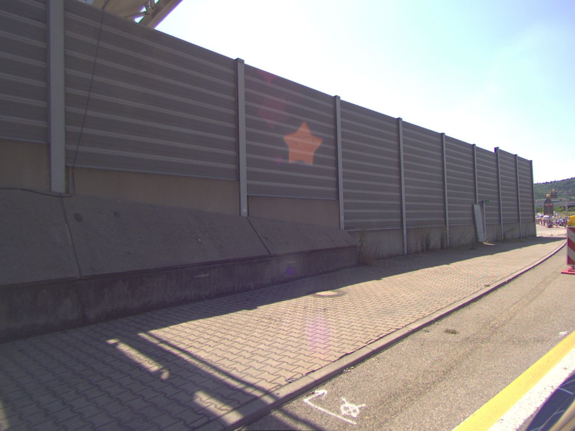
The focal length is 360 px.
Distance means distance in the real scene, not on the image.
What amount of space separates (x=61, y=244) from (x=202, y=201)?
3.21 metres

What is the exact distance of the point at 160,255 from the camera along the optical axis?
20.4 feet

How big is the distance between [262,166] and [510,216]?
2092cm

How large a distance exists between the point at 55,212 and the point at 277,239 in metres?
4.71

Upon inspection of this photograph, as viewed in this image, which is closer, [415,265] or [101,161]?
[101,161]

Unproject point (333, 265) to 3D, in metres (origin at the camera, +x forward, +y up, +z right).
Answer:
(10.16, -1.36, 1.30)

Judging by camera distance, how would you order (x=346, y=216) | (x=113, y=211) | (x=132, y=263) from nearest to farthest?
1. (x=132, y=263)
2. (x=113, y=211)
3. (x=346, y=216)

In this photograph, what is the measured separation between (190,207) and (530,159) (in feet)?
94.9

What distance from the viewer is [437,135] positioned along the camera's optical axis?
55.0 ft

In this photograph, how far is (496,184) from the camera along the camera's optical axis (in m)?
22.1

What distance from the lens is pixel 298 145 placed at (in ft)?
34.3

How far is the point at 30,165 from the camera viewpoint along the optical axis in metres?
5.79

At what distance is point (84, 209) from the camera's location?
19.7ft

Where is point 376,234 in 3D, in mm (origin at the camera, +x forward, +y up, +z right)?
(12959, -657, 3207)

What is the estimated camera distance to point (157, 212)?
23.1 ft

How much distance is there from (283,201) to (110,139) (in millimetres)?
4613

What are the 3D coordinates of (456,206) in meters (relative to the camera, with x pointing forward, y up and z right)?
(17.85, 0.42, 8.39)

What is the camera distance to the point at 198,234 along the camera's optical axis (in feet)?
23.7

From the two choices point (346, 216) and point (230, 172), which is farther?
point (346, 216)

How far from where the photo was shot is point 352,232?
39.3ft

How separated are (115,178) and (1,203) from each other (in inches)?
73.0

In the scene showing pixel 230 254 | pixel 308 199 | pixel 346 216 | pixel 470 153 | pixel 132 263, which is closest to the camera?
pixel 132 263

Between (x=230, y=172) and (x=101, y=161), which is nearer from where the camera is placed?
(x=101, y=161)
